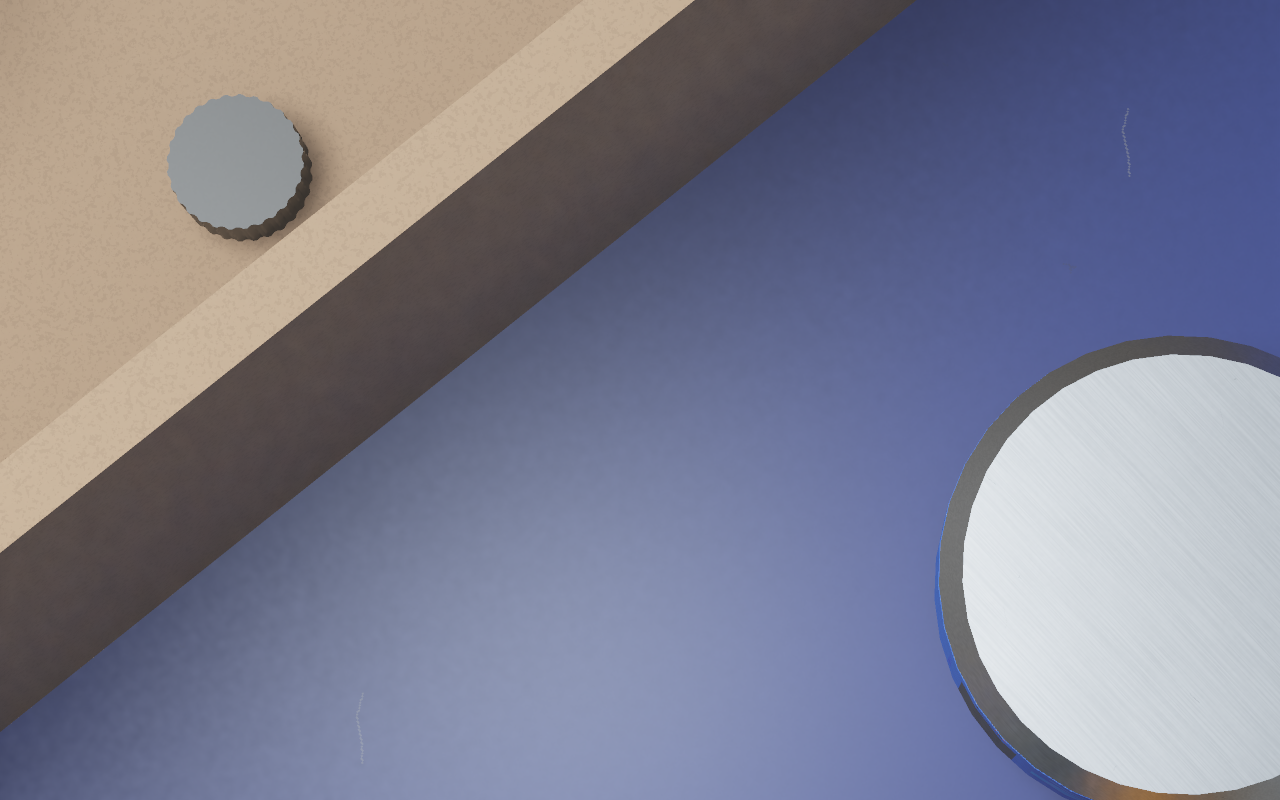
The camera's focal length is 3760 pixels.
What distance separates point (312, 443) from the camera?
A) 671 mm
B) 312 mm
A)
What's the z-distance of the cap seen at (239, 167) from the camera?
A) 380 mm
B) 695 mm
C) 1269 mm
B)
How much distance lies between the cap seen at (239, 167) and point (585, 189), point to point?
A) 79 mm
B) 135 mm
A)
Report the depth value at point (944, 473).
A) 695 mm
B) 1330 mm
A)
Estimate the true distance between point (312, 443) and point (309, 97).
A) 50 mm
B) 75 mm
B)
